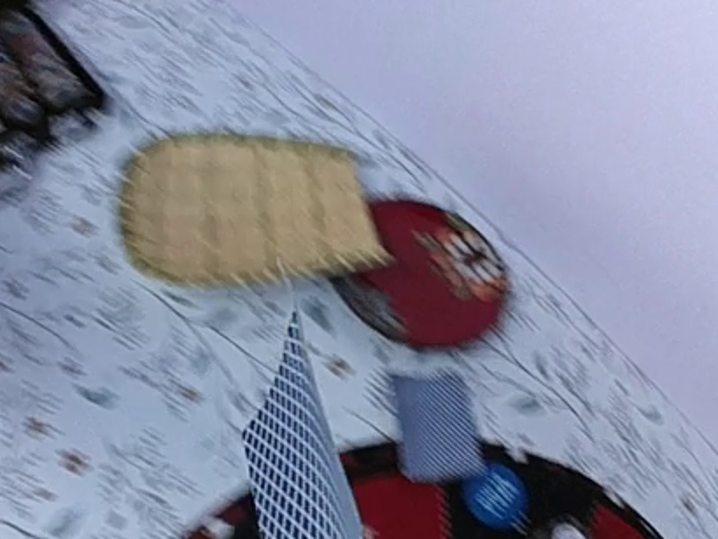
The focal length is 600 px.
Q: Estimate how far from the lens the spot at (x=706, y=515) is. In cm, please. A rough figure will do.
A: 43 centimetres
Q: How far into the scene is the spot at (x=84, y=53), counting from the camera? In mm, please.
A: 587 millimetres
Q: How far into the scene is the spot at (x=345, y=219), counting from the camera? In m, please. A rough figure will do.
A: 0.49 metres
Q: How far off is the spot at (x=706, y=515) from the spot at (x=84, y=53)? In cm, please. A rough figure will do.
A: 78 centimetres
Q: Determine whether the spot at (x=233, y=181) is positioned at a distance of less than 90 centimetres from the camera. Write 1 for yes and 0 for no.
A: 1
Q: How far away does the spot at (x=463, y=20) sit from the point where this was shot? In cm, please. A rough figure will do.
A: 50 centimetres
